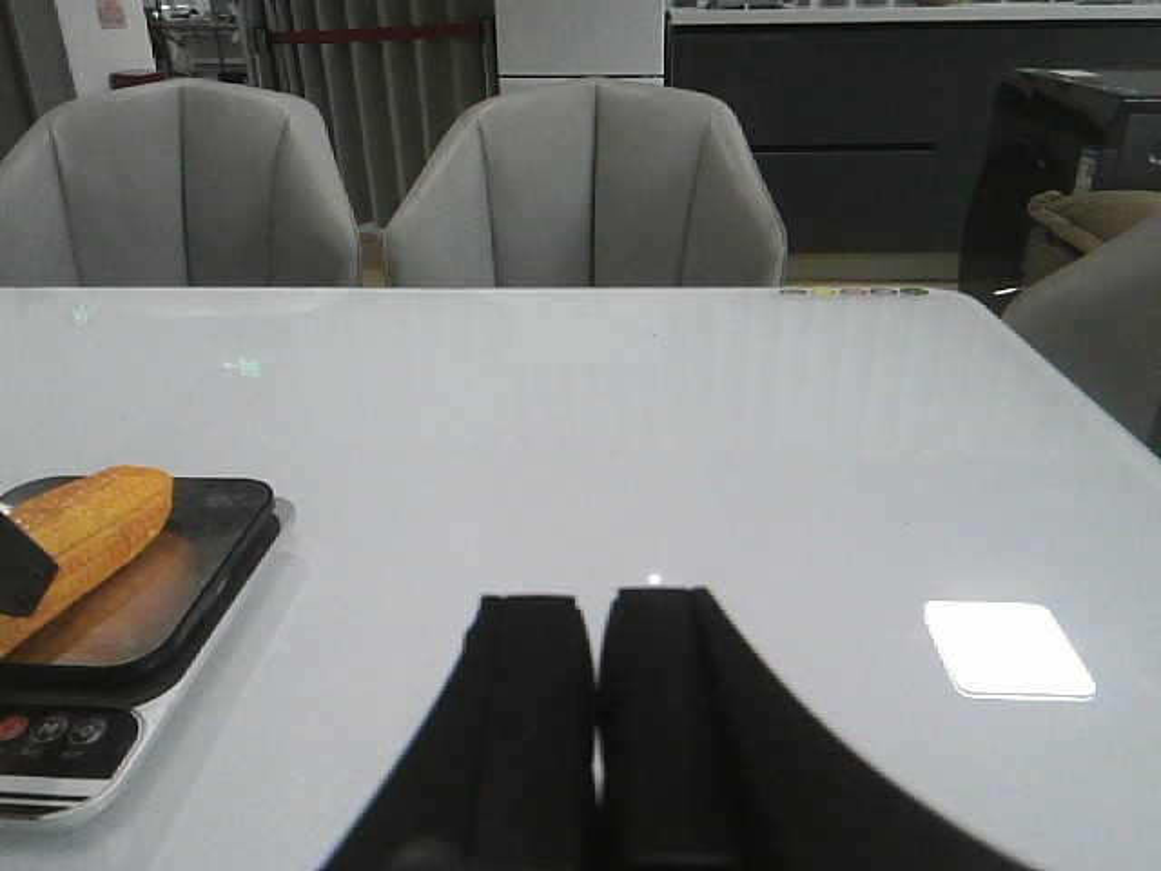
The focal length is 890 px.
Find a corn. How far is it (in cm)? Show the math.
Pixel: (95, 521)
Edge pixels: (34, 497), (99, 585)
Size in pixels = √((99 − 34)² + (585 − 497)²) = 109 px
Actual size ≈ 4.5 cm
Distance from the camera = focal length × actual size ÷ size in pixels = 890 × 4.5 ÷ 109 = 36.7 cm
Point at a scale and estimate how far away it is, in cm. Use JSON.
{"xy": [91, 688], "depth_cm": 33.6}
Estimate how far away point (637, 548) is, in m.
0.46
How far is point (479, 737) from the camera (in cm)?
8.4
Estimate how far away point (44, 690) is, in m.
0.34
